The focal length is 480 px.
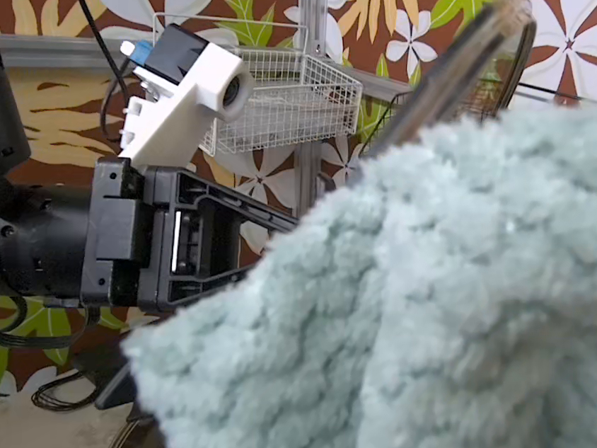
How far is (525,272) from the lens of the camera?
0.057 meters

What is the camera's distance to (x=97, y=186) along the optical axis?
0.251m

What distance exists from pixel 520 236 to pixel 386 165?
0.80 inches

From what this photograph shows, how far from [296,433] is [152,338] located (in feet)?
0.093

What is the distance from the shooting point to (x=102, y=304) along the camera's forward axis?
248mm

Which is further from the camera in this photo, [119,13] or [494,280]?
[119,13]

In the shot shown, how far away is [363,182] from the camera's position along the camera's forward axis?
0.067m

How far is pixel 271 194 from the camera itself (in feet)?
3.221

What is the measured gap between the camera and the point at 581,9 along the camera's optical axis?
20.47 inches

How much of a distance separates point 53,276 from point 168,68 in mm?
115

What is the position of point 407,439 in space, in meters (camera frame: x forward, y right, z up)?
(0.061, 0.015, -0.027)

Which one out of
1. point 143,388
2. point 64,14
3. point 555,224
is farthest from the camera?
point 64,14

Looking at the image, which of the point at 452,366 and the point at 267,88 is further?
the point at 267,88

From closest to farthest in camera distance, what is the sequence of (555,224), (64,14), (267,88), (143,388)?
(555,224)
(143,388)
(64,14)
(267,88)

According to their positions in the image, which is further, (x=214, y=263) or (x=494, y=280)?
(x=214, y=263)

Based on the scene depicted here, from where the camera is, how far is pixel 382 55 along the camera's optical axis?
79.4 centimetres

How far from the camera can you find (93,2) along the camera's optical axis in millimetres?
696

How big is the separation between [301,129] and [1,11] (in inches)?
13.81

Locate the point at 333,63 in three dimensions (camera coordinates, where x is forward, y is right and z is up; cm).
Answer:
(87.5, 7.2, 26.7)

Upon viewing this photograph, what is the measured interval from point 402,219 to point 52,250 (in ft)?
0.810

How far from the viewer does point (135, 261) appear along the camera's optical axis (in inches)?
9.82

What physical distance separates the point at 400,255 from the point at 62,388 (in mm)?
786

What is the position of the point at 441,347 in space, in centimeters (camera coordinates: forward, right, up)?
(5.8, 1.8, -1.5)
